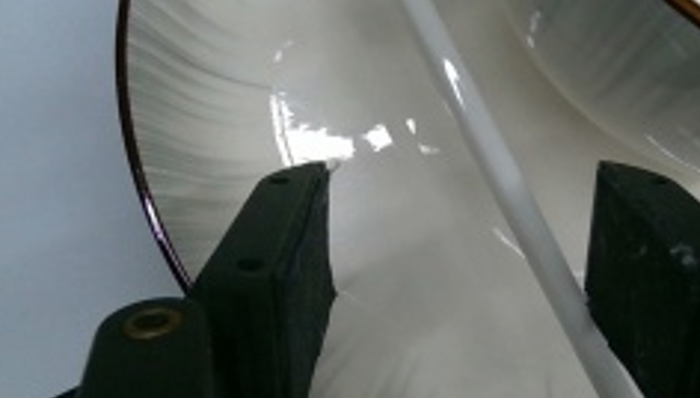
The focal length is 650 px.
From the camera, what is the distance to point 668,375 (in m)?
0.076

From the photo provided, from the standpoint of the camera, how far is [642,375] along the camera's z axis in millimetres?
83

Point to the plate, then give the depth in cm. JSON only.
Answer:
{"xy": [238, 37], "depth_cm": 13.9}

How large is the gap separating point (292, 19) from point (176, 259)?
0.066 meters

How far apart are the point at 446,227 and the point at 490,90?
0.115 ft

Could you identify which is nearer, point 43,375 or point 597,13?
point 597,13

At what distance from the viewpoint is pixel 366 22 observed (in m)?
0.149

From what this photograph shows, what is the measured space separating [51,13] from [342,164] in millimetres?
75

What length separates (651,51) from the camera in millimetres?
85

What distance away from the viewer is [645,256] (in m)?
0.080

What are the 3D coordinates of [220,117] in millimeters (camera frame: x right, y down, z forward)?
(-25, -16, 132)

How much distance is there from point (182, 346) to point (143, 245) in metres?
0.074

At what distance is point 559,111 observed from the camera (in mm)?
145

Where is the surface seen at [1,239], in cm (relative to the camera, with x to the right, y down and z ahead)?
(-6.9, 0.8, 13.6)

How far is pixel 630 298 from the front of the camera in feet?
0.282

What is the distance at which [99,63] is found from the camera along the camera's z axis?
15.0 centimetres

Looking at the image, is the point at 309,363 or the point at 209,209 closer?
the point at 309,363

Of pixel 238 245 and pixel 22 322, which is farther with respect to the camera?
pixel 22 322

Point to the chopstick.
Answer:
(487, 155)
